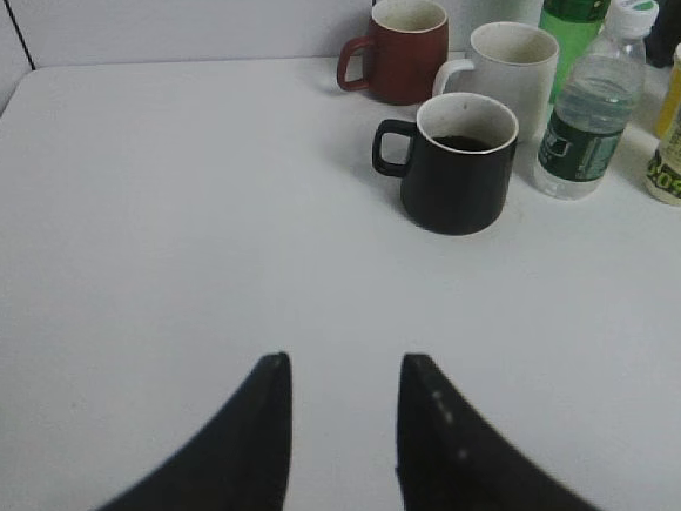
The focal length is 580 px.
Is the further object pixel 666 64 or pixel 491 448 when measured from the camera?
pixel 666 64

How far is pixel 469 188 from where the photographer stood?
1.483 feet

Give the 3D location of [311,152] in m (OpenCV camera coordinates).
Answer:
(-0.028, -0.101, 0.559)

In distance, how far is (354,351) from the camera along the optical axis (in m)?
0.409

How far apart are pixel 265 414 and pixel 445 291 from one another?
367 millimetres

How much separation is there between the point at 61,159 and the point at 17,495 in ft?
1.039

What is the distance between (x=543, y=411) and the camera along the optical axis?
1.255 feet

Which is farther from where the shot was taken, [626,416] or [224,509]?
[626,416]

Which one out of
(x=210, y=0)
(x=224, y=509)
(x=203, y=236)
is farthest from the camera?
(x=210, y=0)

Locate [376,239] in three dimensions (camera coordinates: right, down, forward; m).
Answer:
(0.030, -0.014, 0.482)

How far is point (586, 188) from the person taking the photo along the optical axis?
51.0 cm

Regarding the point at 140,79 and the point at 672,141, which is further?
the point at 140,79

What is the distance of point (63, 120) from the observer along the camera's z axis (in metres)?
0.585

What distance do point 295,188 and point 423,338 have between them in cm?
18.9

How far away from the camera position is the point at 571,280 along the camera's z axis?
0.456 meters

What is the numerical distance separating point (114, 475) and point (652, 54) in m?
0.697

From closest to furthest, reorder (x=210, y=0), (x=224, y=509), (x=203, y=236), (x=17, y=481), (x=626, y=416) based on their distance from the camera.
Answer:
(x=224, y=509) < (x=17, y=481) < (x=626, y=416) < (x=203, y=236) < (x=210, y=0)

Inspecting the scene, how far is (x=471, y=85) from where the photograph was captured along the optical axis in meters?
0.544

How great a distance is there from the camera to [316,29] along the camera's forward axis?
25.70 inches

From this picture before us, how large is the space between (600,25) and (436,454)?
588 mm

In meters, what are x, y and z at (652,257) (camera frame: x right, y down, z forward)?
(0.251, 0.002, 0.474)

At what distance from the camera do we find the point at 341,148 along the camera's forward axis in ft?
1.844

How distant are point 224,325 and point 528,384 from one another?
0.216 meters
